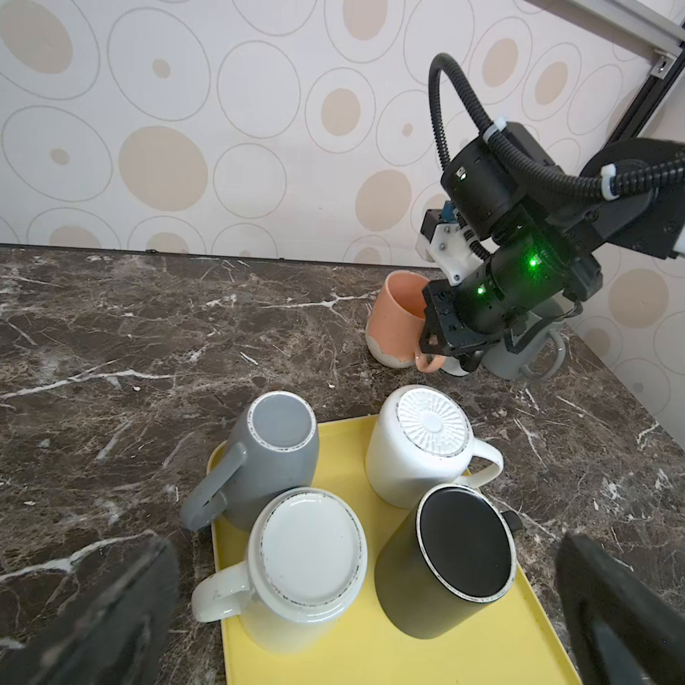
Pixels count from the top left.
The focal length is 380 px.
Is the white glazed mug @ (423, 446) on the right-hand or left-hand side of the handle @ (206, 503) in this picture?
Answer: Right
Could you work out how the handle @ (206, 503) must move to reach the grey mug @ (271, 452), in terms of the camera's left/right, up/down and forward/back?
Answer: Right by 5.6 cm, up by 4.2 cm, back by 2.3 cm
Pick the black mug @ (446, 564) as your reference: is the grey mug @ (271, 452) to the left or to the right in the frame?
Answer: Left
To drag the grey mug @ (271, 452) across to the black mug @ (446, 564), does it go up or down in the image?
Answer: Down
